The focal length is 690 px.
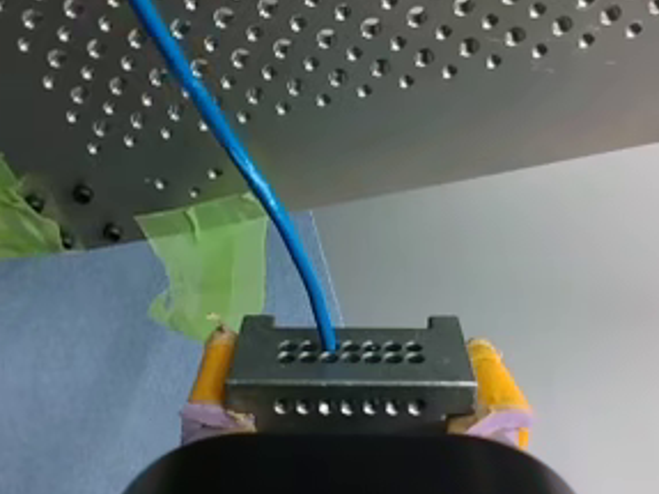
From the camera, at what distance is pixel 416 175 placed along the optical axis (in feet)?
1.195

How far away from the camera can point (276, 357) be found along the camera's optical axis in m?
0.118

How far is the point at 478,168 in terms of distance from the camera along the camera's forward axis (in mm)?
360

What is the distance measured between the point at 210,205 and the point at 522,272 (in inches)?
13.04

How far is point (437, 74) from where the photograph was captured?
31.9 centimetres

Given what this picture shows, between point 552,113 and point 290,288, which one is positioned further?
point 290,288

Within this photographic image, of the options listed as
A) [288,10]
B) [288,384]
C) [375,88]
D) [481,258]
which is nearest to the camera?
[288,384]

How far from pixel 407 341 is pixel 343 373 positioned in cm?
1.5

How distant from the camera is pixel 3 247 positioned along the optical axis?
1.372ft

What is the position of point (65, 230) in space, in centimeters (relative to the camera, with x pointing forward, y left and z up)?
(39.8, 15.0, 0.9)

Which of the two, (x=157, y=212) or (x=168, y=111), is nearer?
(x=168, y=111)

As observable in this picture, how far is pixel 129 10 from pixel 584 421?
1.910 ft

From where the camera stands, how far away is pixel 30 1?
29.7 cm

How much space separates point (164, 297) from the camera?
40.5 cm

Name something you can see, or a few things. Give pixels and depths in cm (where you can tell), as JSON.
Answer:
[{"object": "blue cable", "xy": [242, 161]}, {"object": "black perforated connector", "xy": [347, 389], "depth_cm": 11.2}]

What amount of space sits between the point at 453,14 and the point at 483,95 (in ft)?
0.148

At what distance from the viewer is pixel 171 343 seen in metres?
0.570

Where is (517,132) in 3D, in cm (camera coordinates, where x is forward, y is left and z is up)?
(34.2, -9.3, 5.7)
